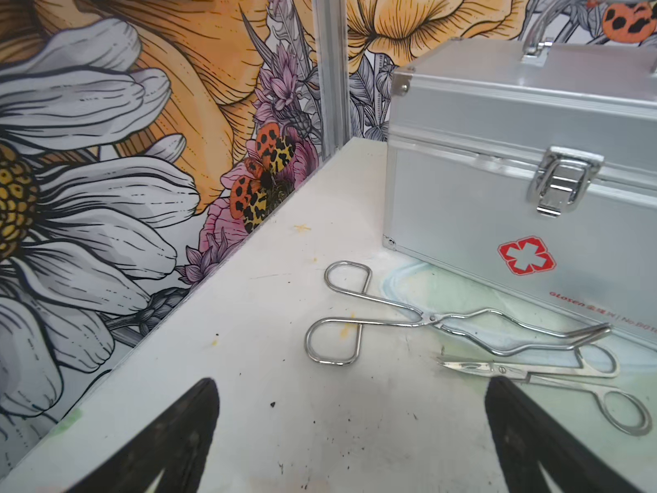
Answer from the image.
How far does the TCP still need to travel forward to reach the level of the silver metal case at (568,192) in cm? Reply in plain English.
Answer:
In the pointing direction, the distance still to close between the jaws and the silver metal case at (568,192) is 10.7 cm.
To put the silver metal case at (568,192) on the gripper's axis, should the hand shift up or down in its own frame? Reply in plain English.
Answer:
In the tool frame, pointing straight at the silver metal case at (568,192) requires the gripper to move up.
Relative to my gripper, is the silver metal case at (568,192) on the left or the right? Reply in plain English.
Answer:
The side of the gripper that the silver metal case at (568,192) is on is the right.
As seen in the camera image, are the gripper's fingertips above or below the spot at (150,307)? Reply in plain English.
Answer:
In the camera image, the gripper's fingertips are below the spot at (150,307).
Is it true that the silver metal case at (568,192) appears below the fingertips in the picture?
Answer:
No.
